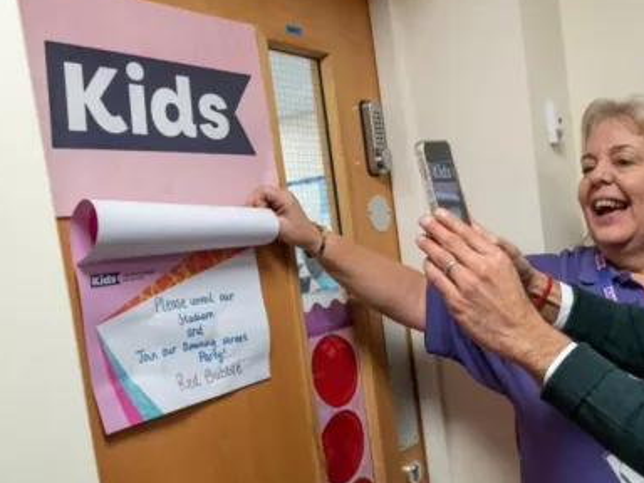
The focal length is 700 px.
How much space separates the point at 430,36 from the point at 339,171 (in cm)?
37

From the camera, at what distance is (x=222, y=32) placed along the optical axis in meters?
1.09

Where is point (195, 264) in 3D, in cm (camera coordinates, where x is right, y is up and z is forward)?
(-16, -3, 99)

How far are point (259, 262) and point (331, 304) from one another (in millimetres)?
197

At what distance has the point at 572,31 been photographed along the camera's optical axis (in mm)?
1512

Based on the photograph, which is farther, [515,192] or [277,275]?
[515,192]

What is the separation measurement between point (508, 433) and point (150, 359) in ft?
2.59

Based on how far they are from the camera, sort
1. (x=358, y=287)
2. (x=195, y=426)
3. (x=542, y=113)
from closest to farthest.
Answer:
1. (x=195, y=426)
2. (x=358, y=287)
3. (x=542, y=113)

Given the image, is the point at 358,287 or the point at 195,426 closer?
the point at 195,426

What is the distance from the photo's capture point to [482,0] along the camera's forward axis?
1372 millimetres

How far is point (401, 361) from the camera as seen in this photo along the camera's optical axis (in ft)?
4.56

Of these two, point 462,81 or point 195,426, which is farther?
point 462,81

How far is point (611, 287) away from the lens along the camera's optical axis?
3.90ft

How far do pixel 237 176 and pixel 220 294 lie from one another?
18cm

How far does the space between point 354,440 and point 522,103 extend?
71 cm

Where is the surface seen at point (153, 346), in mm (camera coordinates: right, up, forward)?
(-204, -132, 916)

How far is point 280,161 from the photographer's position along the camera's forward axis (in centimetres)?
116

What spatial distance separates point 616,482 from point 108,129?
882 millimetres

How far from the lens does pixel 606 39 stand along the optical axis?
1.47 metres

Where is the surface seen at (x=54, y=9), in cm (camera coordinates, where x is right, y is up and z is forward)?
(-29, 26, 88)

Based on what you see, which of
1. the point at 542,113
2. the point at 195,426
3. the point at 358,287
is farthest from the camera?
the point at 542,113

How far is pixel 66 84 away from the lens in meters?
0.88

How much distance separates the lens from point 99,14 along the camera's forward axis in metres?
0.93
